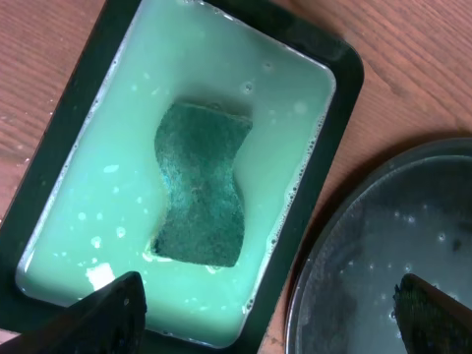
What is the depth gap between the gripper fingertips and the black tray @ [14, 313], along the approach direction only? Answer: 76 mm
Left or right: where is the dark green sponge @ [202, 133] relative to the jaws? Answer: left
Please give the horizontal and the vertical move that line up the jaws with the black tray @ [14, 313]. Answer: 168 mm left, then 99 mm down
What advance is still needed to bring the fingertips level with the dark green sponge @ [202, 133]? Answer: 149 mm
